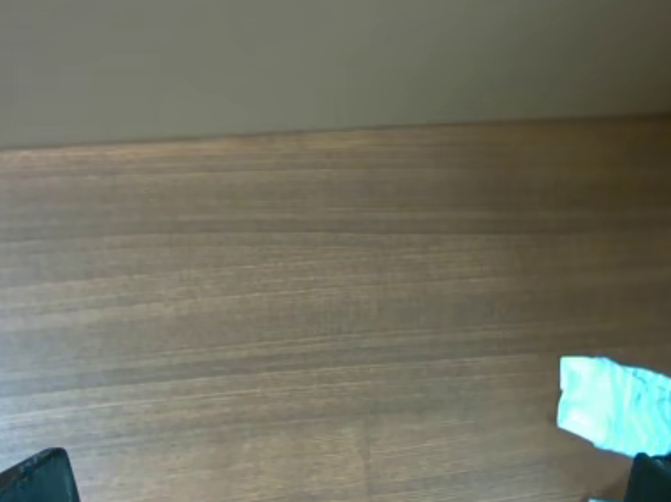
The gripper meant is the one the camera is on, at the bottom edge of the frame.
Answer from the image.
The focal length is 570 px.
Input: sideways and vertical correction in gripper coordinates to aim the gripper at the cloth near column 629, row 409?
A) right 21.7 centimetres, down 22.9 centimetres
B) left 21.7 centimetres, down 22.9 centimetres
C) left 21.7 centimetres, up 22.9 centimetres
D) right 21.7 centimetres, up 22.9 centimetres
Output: A
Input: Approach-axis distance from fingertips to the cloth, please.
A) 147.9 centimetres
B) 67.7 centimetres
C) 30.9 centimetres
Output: C
